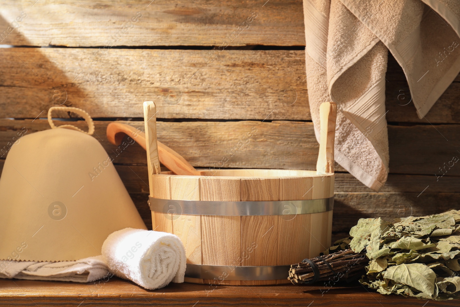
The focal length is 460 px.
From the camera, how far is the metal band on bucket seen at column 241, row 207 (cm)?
69.2

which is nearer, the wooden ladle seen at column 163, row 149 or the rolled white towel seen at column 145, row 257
rolled white towel

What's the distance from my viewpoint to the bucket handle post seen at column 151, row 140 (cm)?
76.8

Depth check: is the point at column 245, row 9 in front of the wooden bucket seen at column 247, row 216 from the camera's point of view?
no

